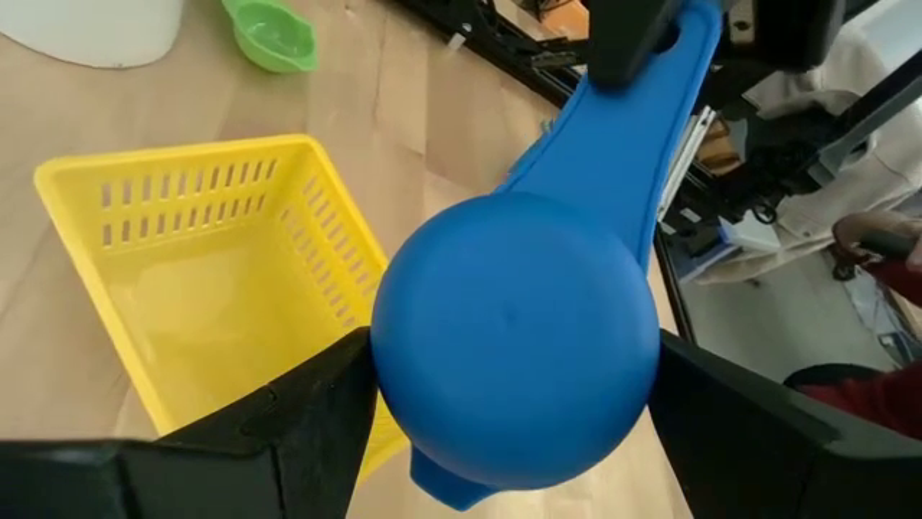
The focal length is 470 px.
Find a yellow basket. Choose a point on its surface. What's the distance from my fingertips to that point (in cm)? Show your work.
Where the fingertips would meet: at (508, 346), depth ≈ 11.0 cm
Yellow basket: at (222, 245), depth ≈ 23.8 cm
Forward = object depth − fingertip depth = 23.8 − 11.0 = 12.8 cm
Right of the fingertips ≈ -13.4 cm
Down from the fingertips ≈ -2.9 cm
Distance = √(forward² + right² + down²) = √(12.8² + (-13.4)² + (-2.9)²) = 18.8 cm
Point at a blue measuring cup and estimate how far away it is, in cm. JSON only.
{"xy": [516, 326], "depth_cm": 8.4}
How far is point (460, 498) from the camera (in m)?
0.103
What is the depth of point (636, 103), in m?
0.121
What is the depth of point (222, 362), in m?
0.215
